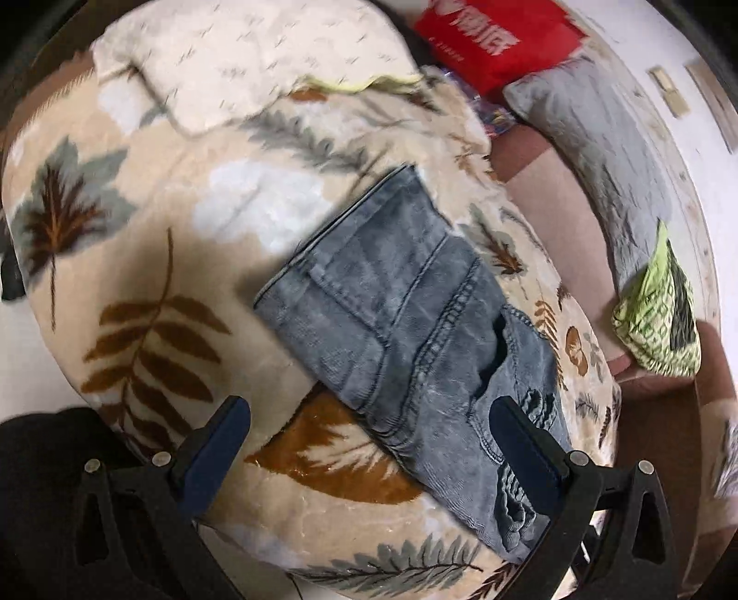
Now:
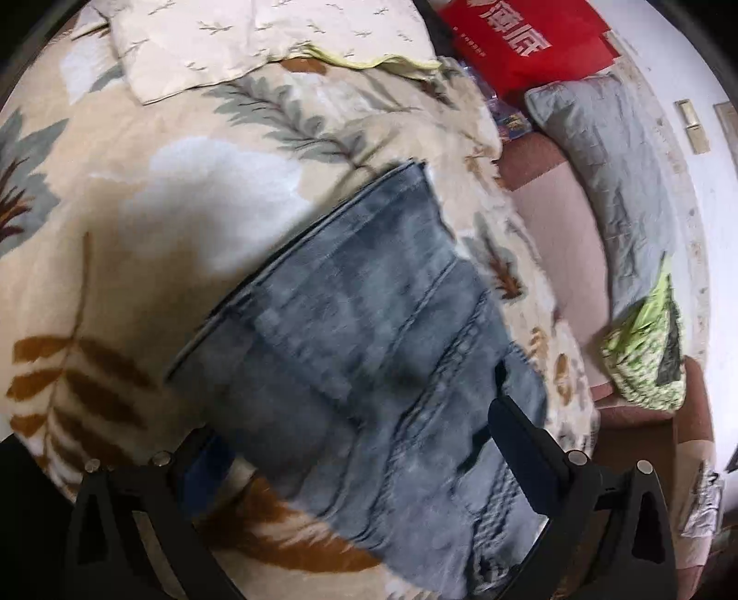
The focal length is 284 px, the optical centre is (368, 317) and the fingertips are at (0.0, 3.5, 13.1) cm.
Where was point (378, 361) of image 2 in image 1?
[396, 306]
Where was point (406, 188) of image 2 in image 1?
[401, 185]
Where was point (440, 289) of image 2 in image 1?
[438, 257]
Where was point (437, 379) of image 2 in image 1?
[443, 321]
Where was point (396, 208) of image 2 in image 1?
[396, 200]
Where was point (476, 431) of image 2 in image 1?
[482, 364]
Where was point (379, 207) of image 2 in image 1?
[384, 201]
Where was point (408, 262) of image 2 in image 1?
[411, 238]
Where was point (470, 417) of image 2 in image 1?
[474, 349]
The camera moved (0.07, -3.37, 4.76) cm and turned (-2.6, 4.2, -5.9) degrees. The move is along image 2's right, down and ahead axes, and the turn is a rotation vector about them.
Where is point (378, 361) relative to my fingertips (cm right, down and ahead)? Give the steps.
Same point in image 1: (396, 306)
Lens distortion: small
Without the rotation = (396, 306) rotated by (2.6, -4.2, 5.9) degrees = (377, 295)
Disparity in y = 295 − 361 = -66 px
Pixels from centre = 295 − 317 = -22 px
Depth = (focal length × move down − pixels from centre × move ahead) ÷ disparity = (284 × (-3.37) − (-22) × 4.76) ÷ (-66) = (-957.08 − (-104.72)) ÷ (-66) = -852.36 ÷ (-66) = 12.9 cm
Right of the camera = (x − centre x) × depth ÷ focal length = (378 − 368) × 12.9 ÷ 284 = 0.5 cm
Down from the camera = (y − centre y) × depth ÷ focal length = (361 − 317) × 12.9 ÷ 284 = 2.0 cm
Offset = (right, down, depth) − fingertips = (0.5, 2.0, 12.9) − (0.0, 3.5, 13.1) = (0.5, -1.5, -0.2) cm
Between the fingers? maybe
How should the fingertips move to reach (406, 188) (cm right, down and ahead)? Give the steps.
Same point in image 1: (401, 185)
Lens distortion: too large to triangulate
Depth by eye ≈ 15.5 cm
Right of the camera ≈ 2.3 cm
Down from the camera ≈ -7.6 cm
Offset = (right, down, depth) − fingertips = (2.3, -7.6, 15.5) − (0.0, 3.5, 13.1) = (2.3, -11.1, 2.4) cm
Between the fingers? no
